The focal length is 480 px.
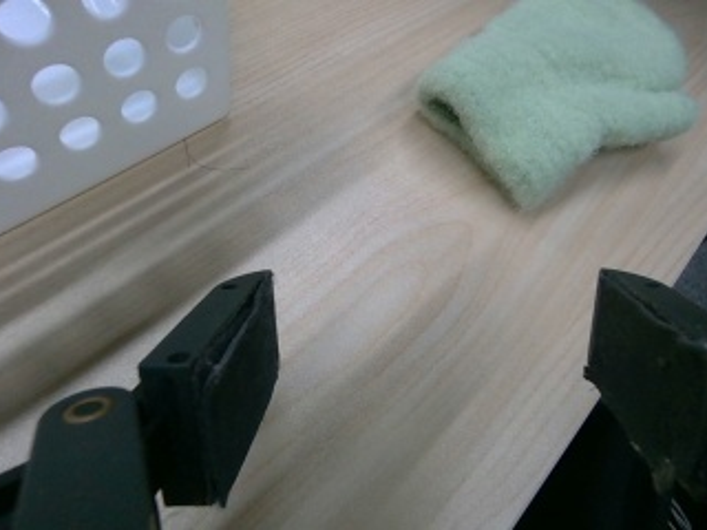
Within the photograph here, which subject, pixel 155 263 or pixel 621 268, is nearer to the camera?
pixel 155 263

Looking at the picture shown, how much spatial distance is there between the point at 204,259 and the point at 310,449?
0.057 m

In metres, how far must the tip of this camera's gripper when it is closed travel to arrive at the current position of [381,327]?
0.024

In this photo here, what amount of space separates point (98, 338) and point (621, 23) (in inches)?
8.14

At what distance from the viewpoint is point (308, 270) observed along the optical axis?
0.136 metres

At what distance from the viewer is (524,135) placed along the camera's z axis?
0.483 ft

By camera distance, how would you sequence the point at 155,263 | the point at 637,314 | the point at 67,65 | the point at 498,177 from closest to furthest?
the point at 637,314
the point at 67,65
the point at 155,263
the point at 498,177

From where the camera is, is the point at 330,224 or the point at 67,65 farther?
the point at 330,224

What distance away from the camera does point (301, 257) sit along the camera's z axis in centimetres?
13.7

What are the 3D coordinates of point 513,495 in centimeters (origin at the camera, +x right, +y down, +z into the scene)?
(4.0, 5.7, 11.5)

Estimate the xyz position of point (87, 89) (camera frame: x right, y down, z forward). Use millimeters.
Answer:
(-58, -38, 110)

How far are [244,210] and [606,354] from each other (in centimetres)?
10.2

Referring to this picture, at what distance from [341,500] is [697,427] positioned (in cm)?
7.7

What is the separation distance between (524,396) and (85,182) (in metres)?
0.130

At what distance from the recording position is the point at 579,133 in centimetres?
15.1

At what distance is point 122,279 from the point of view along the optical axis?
127mm

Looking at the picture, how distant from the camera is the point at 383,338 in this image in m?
0.130

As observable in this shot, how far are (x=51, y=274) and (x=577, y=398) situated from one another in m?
0.142

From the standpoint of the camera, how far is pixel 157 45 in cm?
11.4

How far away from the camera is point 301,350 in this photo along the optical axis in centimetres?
12.5

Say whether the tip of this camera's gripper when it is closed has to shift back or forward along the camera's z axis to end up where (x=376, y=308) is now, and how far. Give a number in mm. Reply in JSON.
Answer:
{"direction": "forward", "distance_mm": 21}

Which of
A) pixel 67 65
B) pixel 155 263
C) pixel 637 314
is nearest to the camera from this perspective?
pixel 637 314

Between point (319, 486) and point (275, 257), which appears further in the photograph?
point (275, 257)

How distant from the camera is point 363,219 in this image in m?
0.146

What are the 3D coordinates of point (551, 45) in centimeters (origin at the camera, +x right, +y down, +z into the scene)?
(7.0, -7.8, 16.3)

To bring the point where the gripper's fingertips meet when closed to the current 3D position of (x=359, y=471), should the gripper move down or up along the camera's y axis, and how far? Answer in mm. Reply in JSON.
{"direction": "down", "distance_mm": 41}

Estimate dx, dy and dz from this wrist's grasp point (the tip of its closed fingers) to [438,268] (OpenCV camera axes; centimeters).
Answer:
(0.5, -0.7, 3.0)
